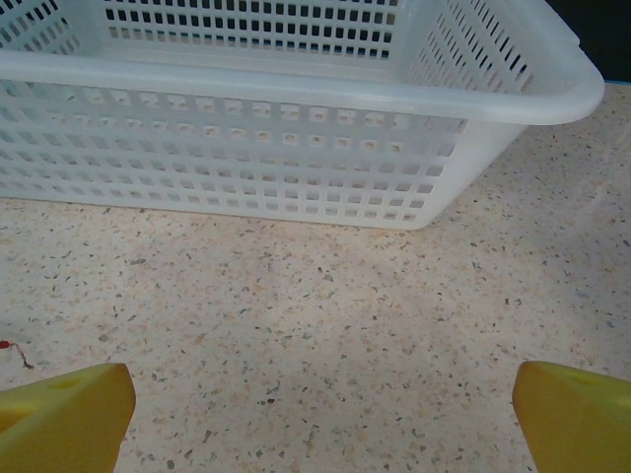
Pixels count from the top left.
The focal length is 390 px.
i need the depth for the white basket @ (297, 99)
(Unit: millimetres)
roughly 125 millimetres
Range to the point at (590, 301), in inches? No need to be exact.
roughly 8 inches
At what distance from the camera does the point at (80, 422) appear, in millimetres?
roughly 76 millimetres
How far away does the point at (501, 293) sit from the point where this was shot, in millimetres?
roughly 203 millimetres
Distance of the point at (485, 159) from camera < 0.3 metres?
yes
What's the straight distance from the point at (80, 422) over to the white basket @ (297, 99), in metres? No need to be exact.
roughly 0.10 metres
